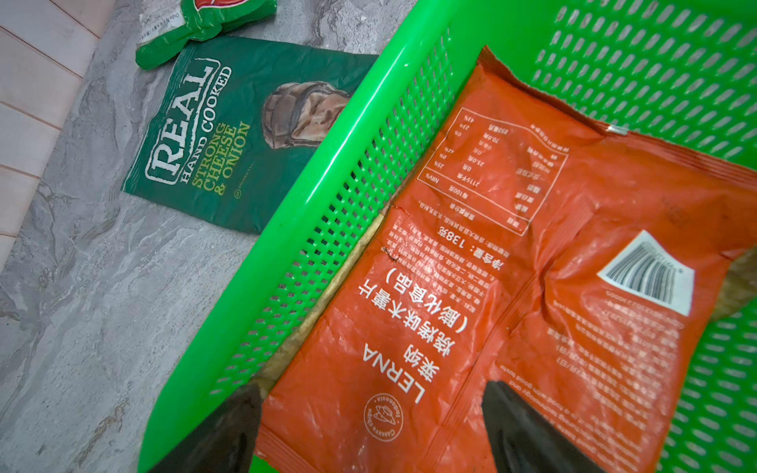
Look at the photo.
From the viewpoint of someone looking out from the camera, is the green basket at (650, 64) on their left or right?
Right.
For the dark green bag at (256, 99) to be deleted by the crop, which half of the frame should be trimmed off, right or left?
Left.
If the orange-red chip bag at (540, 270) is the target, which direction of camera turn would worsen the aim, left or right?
Left.
